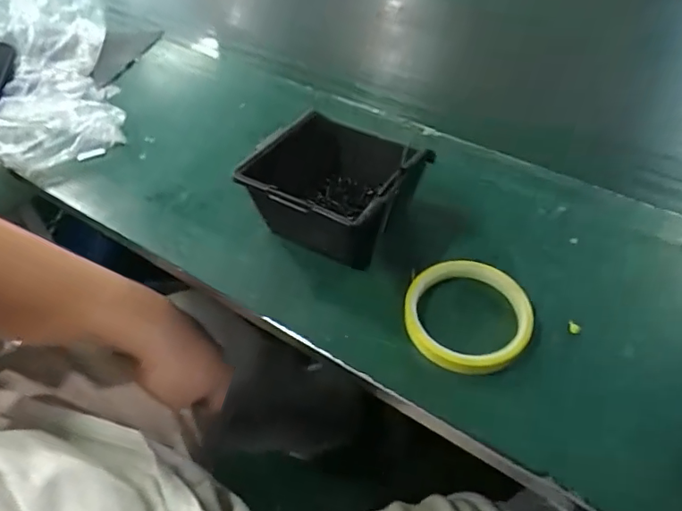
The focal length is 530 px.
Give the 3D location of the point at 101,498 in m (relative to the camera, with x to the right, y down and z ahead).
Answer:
(-0.140, 0.143, 0.317)

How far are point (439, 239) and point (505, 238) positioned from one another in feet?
0.174

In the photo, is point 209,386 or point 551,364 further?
point 209,386

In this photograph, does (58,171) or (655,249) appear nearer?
(655,249)

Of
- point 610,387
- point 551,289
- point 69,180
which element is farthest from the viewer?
point 69,180

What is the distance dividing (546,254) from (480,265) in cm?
6.2

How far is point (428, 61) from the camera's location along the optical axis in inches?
40.83

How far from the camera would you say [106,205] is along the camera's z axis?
496 millimetres

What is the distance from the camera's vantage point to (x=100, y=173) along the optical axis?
54.4 cm

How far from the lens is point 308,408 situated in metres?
0.799

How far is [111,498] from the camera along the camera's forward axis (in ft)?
1.059

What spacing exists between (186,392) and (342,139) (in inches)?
10.49

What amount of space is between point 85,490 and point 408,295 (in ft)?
0.771

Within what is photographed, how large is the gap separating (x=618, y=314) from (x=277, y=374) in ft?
1.725

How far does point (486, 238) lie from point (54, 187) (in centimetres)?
39.6

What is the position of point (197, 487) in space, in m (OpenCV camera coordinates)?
(-0.108, 0.177, 0.407)

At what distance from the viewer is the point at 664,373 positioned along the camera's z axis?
350mm

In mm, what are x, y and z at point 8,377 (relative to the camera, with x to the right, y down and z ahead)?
(-277, 102, 457)

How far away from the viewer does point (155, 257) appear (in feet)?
1.468

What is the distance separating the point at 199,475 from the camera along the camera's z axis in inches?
16.70

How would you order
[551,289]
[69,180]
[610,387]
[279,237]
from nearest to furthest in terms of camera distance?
[610,387]
[551,289]
[279,237]
[69,180]

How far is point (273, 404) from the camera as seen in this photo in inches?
31.90

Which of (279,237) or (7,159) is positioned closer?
(279,237)
